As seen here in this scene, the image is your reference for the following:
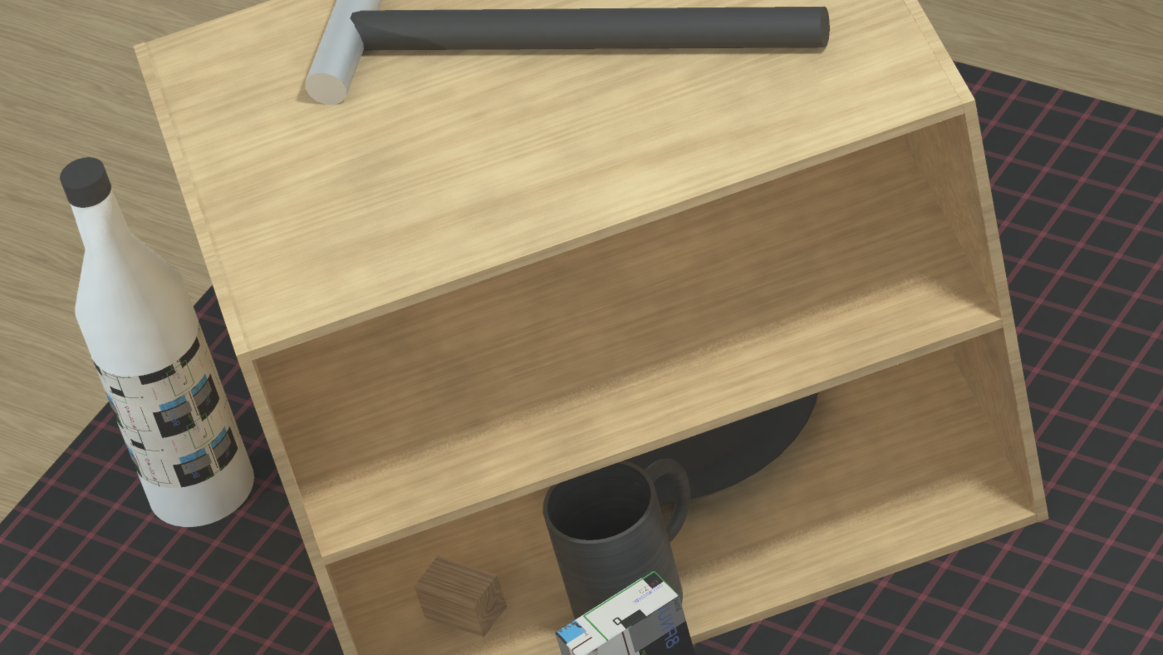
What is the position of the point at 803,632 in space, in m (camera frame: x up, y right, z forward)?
(-0.199, 0.145, 2.698)

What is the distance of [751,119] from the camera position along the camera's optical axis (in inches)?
98.49

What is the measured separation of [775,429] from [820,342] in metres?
0.201

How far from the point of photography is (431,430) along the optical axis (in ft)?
8.620

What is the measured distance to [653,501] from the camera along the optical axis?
8.727ft

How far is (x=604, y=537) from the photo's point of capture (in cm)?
274.2

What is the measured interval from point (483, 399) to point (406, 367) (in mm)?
64

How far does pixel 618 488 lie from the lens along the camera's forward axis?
2.710m

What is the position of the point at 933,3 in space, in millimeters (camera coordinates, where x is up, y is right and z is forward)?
(358, 390, 4592)

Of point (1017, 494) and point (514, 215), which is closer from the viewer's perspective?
point (514, 215)

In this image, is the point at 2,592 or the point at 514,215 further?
the point at 2,592

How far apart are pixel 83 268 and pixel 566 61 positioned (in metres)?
0.387

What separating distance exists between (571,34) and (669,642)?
0.395 m

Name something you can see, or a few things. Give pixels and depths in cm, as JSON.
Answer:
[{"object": "mug", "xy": [614, 529], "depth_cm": 273.9}, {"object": "hammer", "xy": [549, 32], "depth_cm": 256.7}]

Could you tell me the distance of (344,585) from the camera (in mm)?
2799

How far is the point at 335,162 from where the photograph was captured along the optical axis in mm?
2549

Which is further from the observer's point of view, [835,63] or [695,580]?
[695,580]

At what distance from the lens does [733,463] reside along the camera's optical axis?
2794 mm
